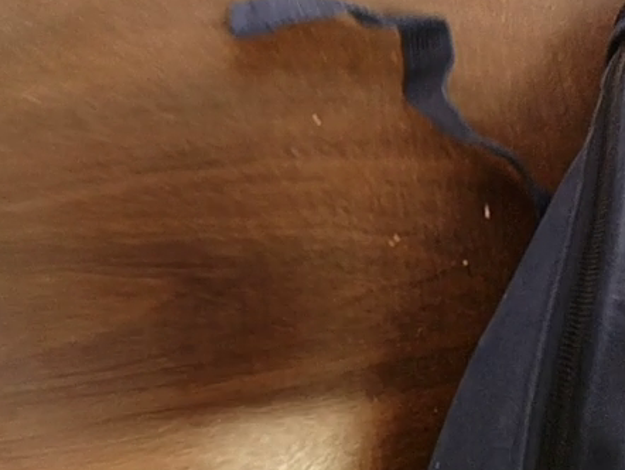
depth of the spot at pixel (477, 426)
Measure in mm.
121
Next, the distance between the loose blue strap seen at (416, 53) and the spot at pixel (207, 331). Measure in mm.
126
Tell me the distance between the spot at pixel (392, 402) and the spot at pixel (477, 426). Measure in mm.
42
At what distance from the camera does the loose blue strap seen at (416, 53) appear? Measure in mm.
169
